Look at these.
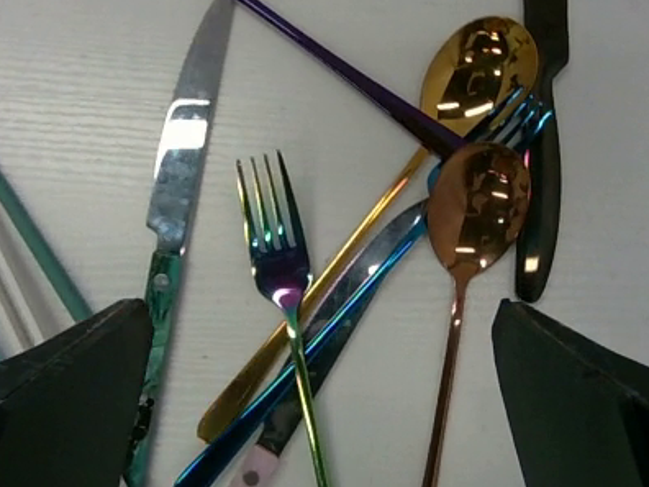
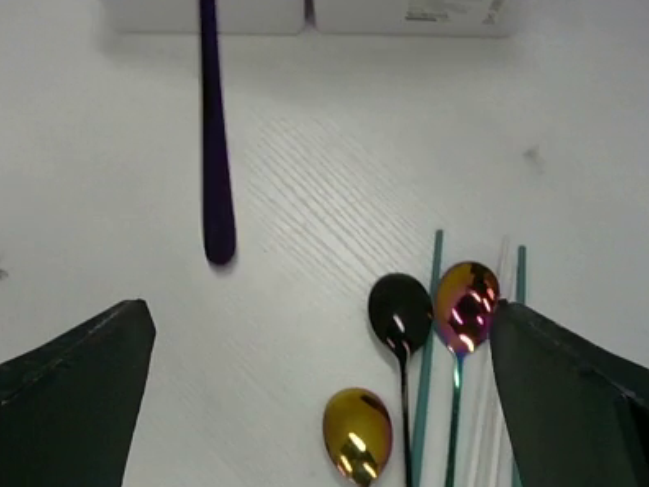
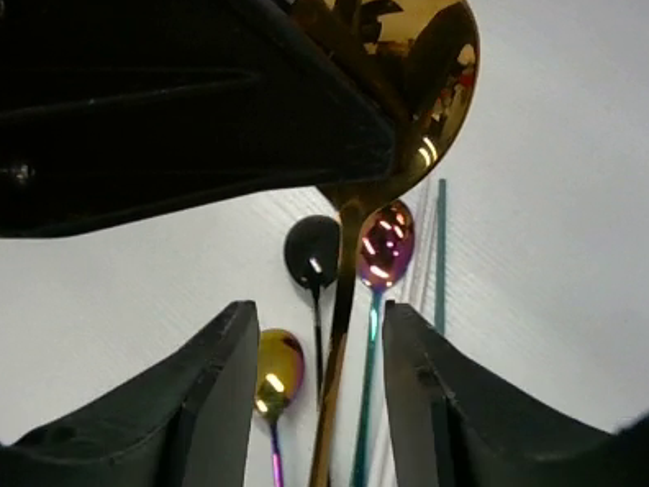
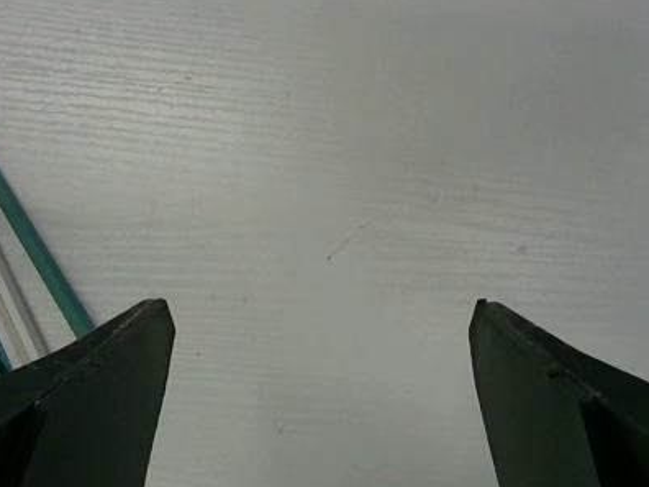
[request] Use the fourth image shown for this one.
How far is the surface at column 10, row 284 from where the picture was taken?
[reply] I'd say 25.1 centimeters.
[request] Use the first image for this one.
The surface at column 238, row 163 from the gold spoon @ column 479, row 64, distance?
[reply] approx 10.4 centimeters
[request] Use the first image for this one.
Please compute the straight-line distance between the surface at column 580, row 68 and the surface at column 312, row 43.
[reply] Straight line: 11.5 centimeters.
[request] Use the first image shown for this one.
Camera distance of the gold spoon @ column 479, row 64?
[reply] I'd say 25.0 centimeters.
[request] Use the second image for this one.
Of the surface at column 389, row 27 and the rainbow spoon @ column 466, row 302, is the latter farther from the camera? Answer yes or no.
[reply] No.
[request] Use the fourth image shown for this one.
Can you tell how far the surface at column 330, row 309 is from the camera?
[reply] Maybe 25.1 centimeters.
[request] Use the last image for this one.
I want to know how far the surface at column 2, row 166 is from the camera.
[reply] It's 25.3 centimeters away.
